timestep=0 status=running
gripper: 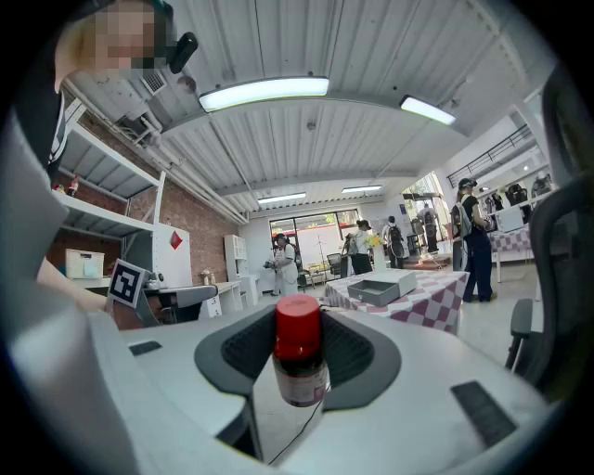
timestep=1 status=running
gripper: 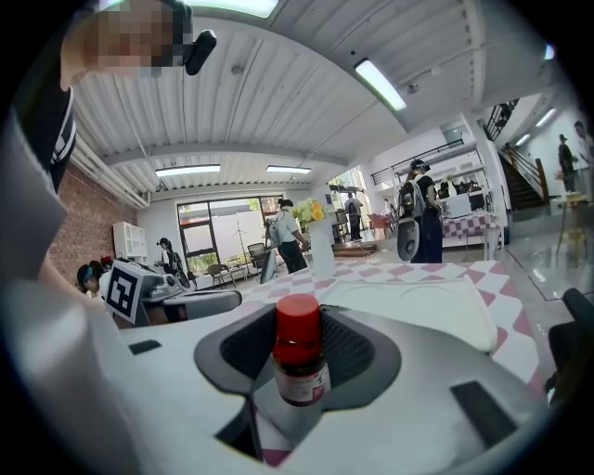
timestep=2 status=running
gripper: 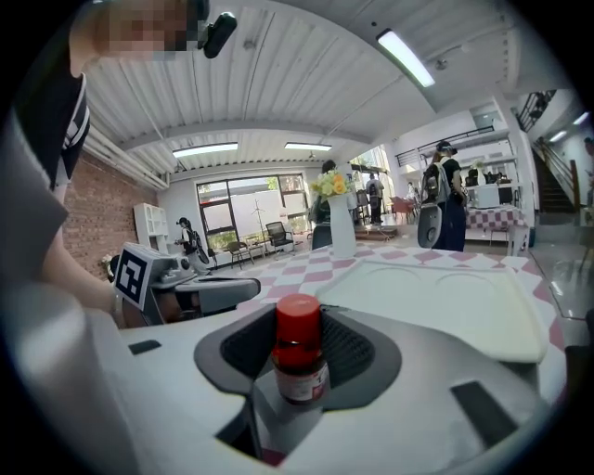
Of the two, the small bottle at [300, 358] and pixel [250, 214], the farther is pixel [250, 214].
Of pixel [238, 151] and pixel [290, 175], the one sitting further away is pixel [290, 175].
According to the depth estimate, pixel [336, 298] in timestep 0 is 2.9 ft from the camera.
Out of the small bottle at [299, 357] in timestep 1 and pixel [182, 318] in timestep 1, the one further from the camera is pixel [182, 318] in timestep 1.
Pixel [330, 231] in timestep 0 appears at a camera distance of 16.4 ft.
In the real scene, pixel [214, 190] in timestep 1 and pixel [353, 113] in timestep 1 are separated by 13.0 ft, point to point.
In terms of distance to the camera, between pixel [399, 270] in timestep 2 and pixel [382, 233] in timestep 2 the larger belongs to pixel [382, 233] in timestep 2.
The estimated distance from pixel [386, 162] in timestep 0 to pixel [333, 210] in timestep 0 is 7.8 ft.
